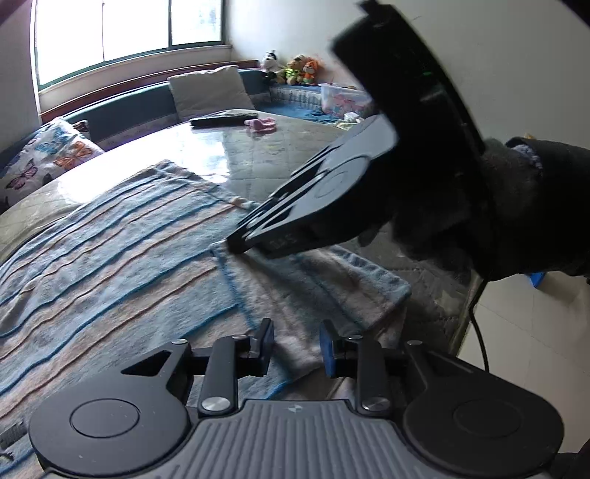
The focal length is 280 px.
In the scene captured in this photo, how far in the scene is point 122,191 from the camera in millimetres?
318

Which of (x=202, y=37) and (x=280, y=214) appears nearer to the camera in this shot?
(x=280, y=214)

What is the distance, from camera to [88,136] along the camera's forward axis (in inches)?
48.23

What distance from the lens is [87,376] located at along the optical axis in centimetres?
13.4

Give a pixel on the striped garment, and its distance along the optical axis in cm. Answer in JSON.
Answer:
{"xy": [111, 258], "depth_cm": 22.4}

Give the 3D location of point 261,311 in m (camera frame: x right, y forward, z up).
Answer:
(-0.024, 0.187, -0.037)

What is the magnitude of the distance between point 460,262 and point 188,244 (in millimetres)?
218

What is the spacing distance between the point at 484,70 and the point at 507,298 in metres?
1.377

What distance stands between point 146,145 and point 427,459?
2.029 ft

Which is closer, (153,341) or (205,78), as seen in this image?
(153,341)

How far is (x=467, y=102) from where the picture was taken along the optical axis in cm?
130.7

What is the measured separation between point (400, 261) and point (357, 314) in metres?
0.081

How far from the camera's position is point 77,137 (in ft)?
3.480

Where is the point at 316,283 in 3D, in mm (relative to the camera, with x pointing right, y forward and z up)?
(15, 206, -19)

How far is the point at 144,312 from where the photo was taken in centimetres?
18.0

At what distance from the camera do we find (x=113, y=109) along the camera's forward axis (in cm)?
129.9

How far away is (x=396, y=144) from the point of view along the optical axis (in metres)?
0.101

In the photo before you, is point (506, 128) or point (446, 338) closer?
point (446, 338)
